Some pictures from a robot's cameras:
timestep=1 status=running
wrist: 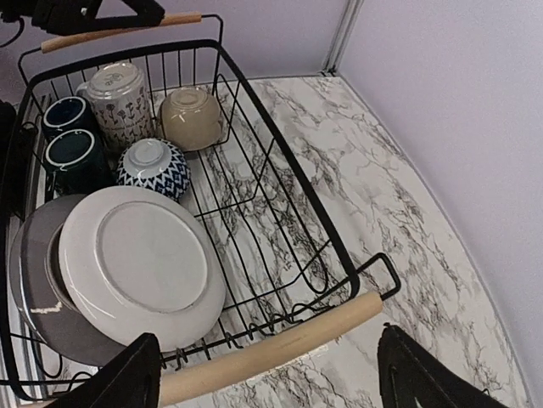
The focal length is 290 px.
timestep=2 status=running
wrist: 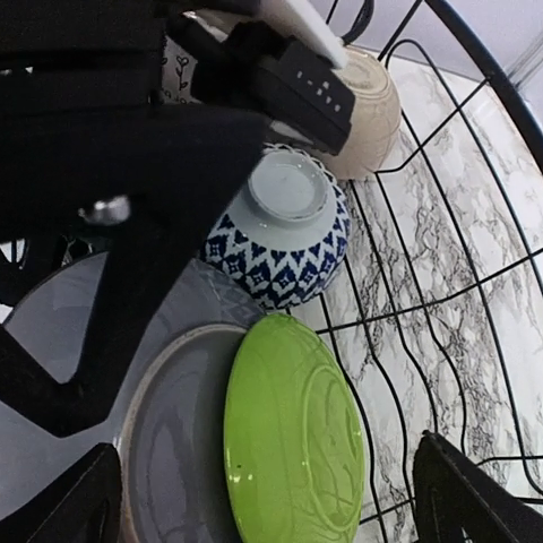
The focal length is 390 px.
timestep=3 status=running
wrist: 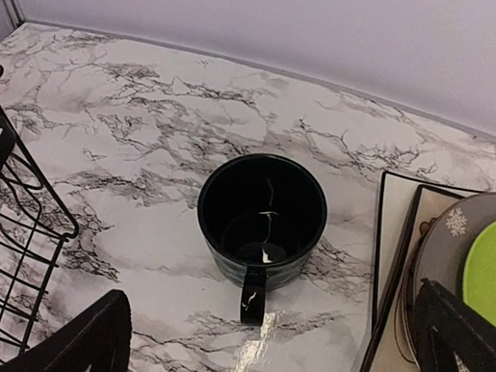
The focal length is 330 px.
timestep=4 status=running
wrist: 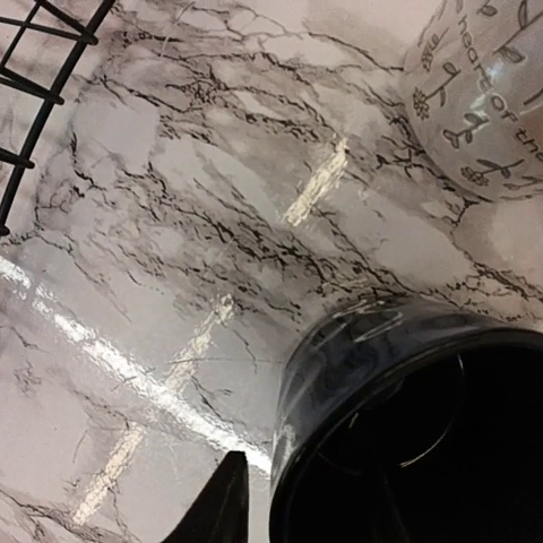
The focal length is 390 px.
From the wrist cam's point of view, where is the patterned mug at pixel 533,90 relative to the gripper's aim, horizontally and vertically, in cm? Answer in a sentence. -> Pointing the fingers straight at the patterned mug at pixel 533,90 calls for a shift of 5.3 centimeters right and 9.3 centimeters up.
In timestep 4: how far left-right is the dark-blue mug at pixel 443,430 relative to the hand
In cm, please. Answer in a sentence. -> In the left-right direction, the dark-blue mug at pixel 443,430 is displaced from the claw by 6.1 centimeters right.
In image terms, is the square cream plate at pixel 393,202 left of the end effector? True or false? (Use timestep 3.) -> False
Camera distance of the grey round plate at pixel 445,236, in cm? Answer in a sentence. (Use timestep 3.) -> From the lens, the grey round plate at pixel 445,236 is about 24.3 centimeters away.
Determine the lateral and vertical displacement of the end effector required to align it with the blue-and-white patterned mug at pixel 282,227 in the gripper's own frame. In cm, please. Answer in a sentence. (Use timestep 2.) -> To face the blue-and-white patterned mug at pixel 282,227 head-on, the hand should translate 1.1 centimeters right and 1.4 centimeters up.
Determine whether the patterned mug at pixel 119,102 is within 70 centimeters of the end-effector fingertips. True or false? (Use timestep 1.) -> True
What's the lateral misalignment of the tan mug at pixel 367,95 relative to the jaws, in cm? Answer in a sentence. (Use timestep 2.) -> Compared with the fingertips, the tan mug at pixel 367,95 sits off to the side by 7.6 centimeters right.
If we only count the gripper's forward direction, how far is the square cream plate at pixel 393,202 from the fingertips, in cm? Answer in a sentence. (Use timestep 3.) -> Looking down the gripper's axis, the fingertips are behind the square cream plate at pixel 393,202 by 18.1 centimeters.
